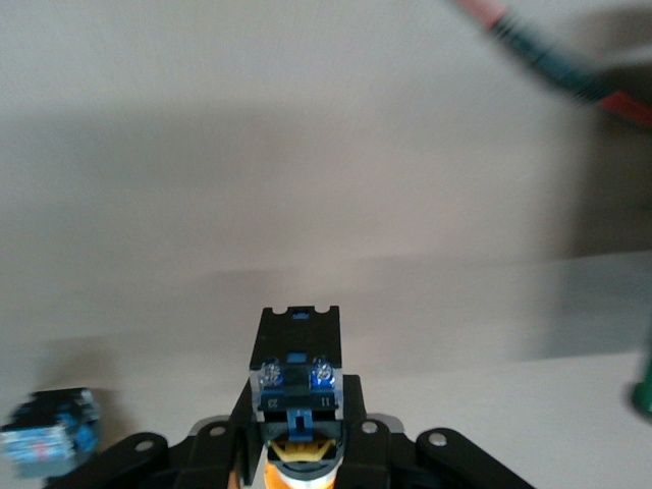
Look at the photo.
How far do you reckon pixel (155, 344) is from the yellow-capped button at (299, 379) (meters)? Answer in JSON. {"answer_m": 0.142}
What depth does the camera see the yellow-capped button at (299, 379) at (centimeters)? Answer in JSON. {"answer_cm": 12.2}
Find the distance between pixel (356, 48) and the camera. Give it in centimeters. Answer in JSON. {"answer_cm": 16.5}
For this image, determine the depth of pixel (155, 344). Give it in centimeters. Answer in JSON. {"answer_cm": 22.9}
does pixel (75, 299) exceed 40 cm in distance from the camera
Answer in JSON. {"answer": false}
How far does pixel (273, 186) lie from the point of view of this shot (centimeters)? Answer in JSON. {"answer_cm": 19.0}
